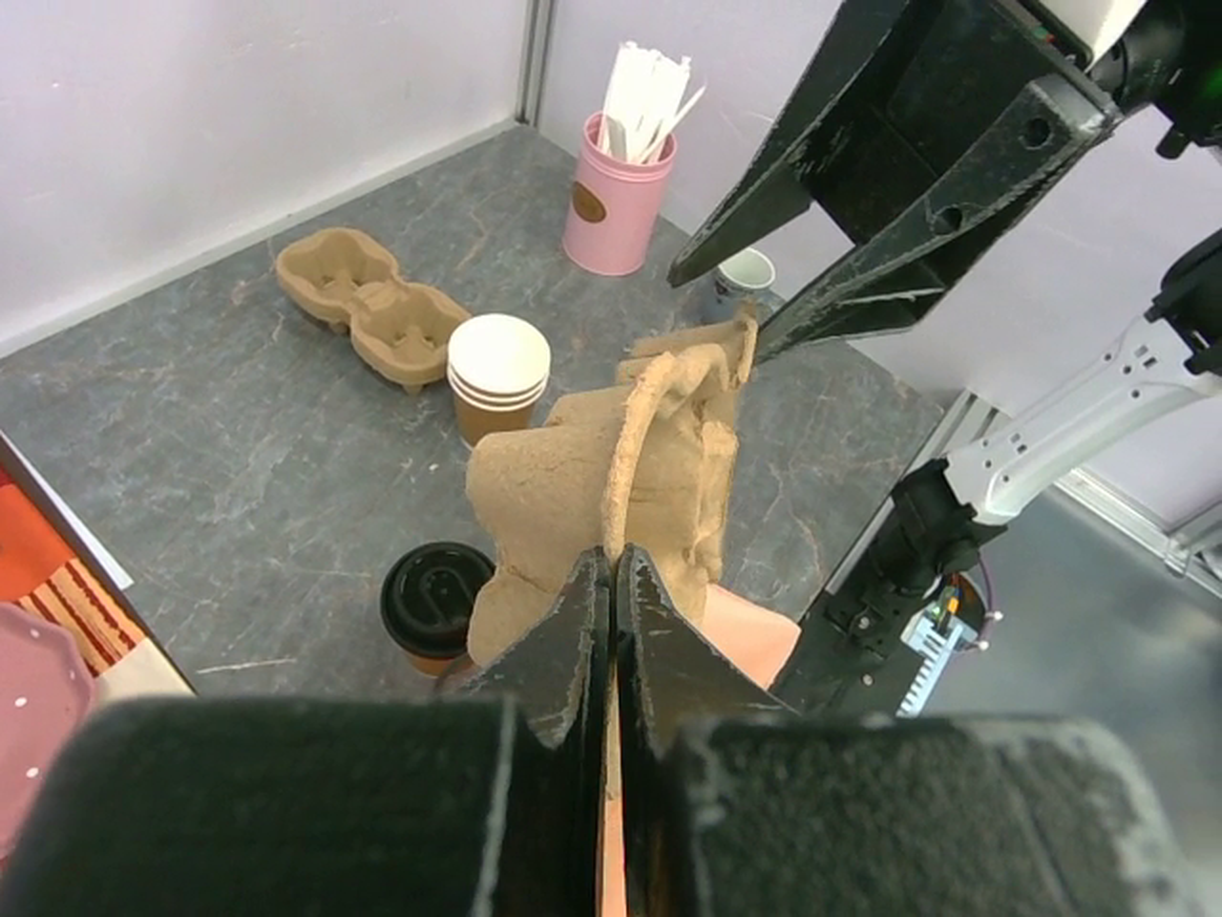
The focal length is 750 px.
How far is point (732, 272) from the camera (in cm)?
85.5
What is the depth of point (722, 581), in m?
0.705
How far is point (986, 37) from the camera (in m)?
0.216
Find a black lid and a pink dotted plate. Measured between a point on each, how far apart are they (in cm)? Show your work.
Black lid: pixel (430, 587), depth ≈ 53.2 cm
Pink dotted plate: pixel (44, 677), depth ≈ 52.7 cm
Offset in the image plane ≈ 28.2 cm
Depth offset = 53.2 - 52.7 = 0.5 cm
Straight-line distance = sqrt(offset in the image plane^2 + depth offset^2) = sqrt(28.2^2 + 0.5^2) = 28.2 cm
